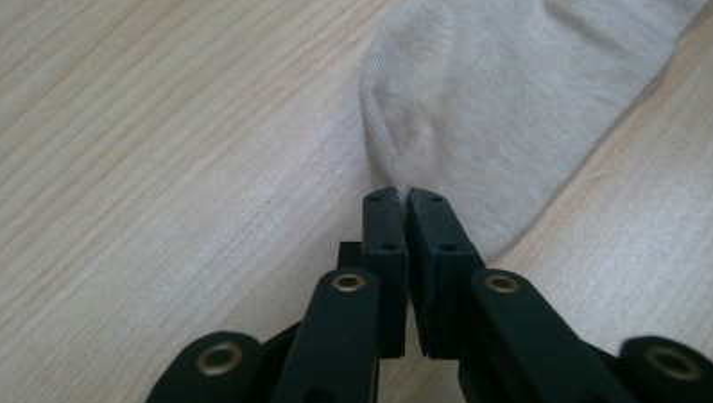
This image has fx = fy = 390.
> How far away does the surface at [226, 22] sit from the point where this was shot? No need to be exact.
Roughly 6 inches.
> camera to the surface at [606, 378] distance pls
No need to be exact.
Roughly 2 inches.
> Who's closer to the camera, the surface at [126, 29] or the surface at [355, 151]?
The surface at [355, 151].
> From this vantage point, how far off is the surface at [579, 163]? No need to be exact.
Roughly 5 inches.
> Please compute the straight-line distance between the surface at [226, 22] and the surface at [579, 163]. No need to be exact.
Roughly 5 inches.
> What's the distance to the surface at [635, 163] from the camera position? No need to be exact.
Roughly 5 inches.
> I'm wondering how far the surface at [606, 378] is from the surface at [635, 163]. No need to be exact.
Roughly 4 inches.
